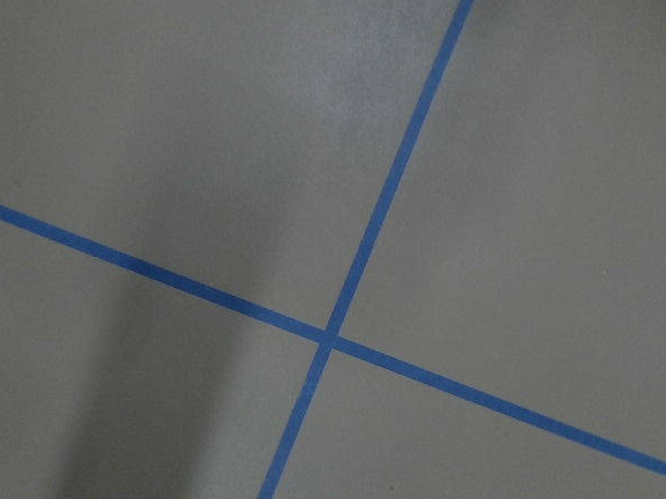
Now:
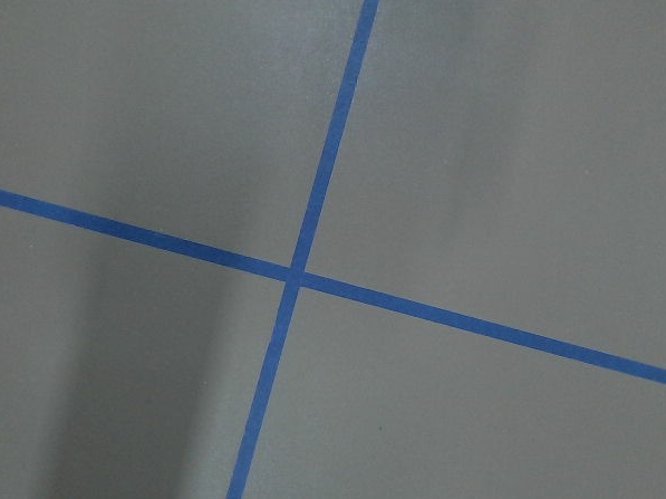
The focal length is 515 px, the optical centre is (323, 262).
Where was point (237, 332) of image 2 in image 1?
[269, 384]
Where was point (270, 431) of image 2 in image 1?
[289, 481]
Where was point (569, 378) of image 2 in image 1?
[570, 460]
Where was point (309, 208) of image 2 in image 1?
[348, 277]
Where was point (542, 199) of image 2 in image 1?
[561, 291]
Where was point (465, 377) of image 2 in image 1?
[475, 449]
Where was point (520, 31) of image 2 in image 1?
[555, 138]
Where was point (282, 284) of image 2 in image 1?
[316, 344]
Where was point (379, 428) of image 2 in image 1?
[391, 488]
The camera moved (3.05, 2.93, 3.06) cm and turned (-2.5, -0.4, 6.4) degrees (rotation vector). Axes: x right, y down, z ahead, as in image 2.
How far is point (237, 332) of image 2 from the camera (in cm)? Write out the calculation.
Match in image 1: (269, 384)
Lens distortion: small
With the camera's turn undone = (269, 384) rotated by (2.5, 0.4, -6.4) degrees = (286, 365)
Shift in x = 286 - 237 = 49 px
Pixels from centre = 286 - 323 = -37 px
Depth = (focal length × move right - pixels from centre × move ahead) / shift = (515 × 3.05 - (-37) × 3.06) / 49 = (1570.75 - (-113.22)) / 49 = 1683.97 / 49 = 34.4 cm
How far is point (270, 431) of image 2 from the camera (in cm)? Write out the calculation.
Match in image 1: (289, 481)
Lens distortion: small
With the camera's turn undone = (289, 481) rotated by (2.5, 0.4, -6.4) degrees = (316, 457)
Shift in x = 316 - 270 = 46 px
Pixels from centre = 316 - 323 = -7 px
Depth = (focal length × move right - pixels from centre × move ahead) / shift = (515 × 3.05 - (-7) × 3.06) / 46 = (1570.75 - (-21.42)) / 46 = 1592.17 / 46 = 34.6 cm
